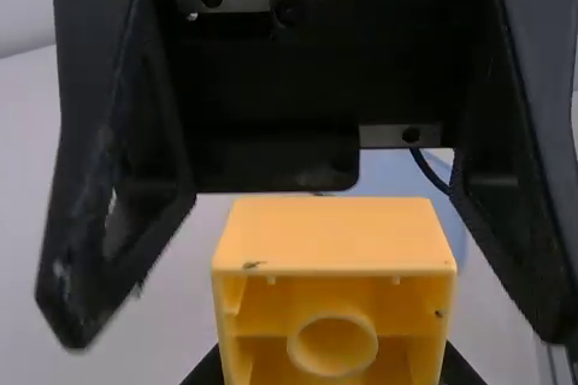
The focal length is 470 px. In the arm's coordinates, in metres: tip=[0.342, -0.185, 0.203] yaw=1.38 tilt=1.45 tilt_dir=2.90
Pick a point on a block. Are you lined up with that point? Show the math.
Block: at (334, 252)
Spot straight below the gripper: (330, 354)
Gap right in the image ≈ -0.016 m
Gap up in the image ≈ -0.013 m (measured parallel to the ground, though from here the point appears above the landing spot)
Image right, in the arm's axes = (cos(yaw), sin(yaw)) = (cos(1.38), sin(1.38)) = (0.190, 0.982)
Image up, in the arm's axes = (-sin(yaw), cos(yaw)) = (-0.982, 0.190)
Move = gap right · image right + gap up · image up = -0.016 · (0.190, 0.982) + (-0.013) · (-0.982, 0.190) = (0.010, -0.018) m
New position = tip + move = (0.342, -0.185) + (0.010, -0.018) = (0.352, -0.203) m
Distance to move = √(0.010² + (-0.018)²) = 0.021 m
Lined up (within 0.02 m)? 0.021 ≥ 0.02, so no
